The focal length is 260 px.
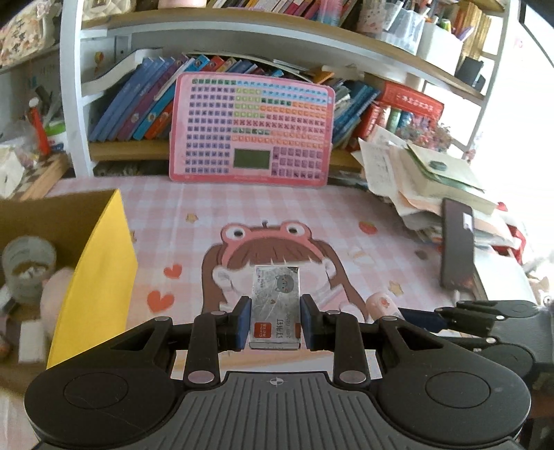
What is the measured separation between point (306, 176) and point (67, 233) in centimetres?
42.9

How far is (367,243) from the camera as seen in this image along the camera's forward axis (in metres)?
0.41

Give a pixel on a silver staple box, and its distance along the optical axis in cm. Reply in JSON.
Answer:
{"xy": [275, 306], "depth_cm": 14.4}

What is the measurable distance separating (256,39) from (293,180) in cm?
39.8

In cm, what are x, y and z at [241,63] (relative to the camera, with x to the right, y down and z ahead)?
(-7.3, -35.3, 42.8)

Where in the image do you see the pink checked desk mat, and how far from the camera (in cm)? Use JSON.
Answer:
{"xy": [311, 214], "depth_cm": 45.0}

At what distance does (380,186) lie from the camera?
424 mm

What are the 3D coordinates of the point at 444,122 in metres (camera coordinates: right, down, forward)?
(0.477, -0.337, 0.575)

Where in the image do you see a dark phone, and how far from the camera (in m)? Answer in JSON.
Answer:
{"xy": [457, 242], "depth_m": 0.362}

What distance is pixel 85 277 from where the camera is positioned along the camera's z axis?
0.16m

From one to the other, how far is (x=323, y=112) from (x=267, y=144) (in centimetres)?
13.4

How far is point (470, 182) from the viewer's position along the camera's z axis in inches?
16.43

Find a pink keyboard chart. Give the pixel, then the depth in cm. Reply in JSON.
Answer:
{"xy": [252, 128], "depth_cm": 45.4}

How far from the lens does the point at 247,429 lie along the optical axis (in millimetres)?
43

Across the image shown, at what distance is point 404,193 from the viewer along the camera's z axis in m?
0.41

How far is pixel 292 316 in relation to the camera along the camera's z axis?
0.457 ft

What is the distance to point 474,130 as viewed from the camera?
487mm

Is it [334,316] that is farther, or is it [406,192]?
[406,192]

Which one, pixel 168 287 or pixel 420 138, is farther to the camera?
pixel 420 138

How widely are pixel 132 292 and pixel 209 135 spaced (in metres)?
0.31

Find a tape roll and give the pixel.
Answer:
(29,266)

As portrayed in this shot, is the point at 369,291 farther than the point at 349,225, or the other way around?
the point at 349,225
